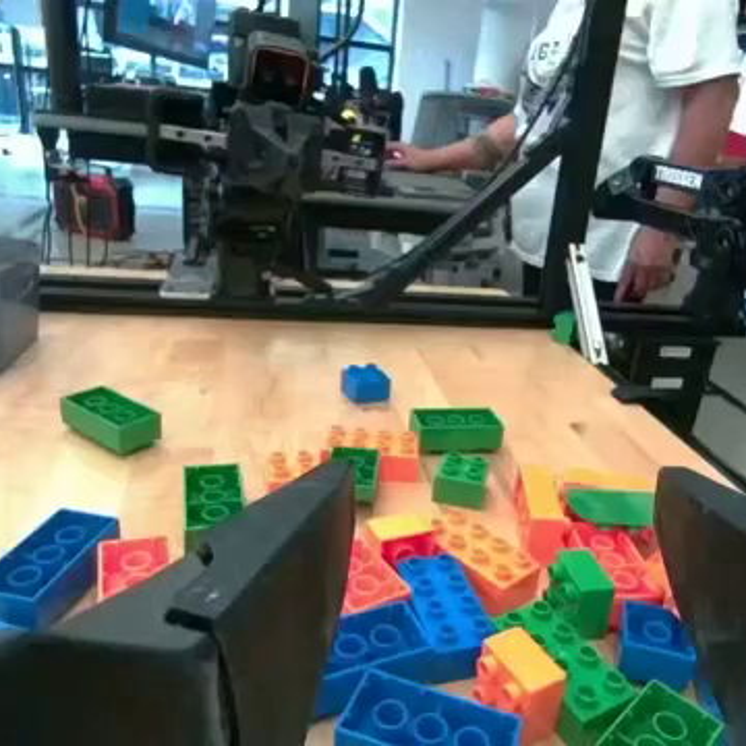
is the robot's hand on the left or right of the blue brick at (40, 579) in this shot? right
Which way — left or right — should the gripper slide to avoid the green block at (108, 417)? right
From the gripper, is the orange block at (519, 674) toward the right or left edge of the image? right
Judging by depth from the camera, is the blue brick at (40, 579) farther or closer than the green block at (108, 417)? closer
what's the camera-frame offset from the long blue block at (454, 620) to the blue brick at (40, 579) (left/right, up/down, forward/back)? left by 18.5 centimetres, up by 2.0 centimetres and back by 0.6 centimetres
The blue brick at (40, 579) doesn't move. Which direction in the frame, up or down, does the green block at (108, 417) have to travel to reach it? down
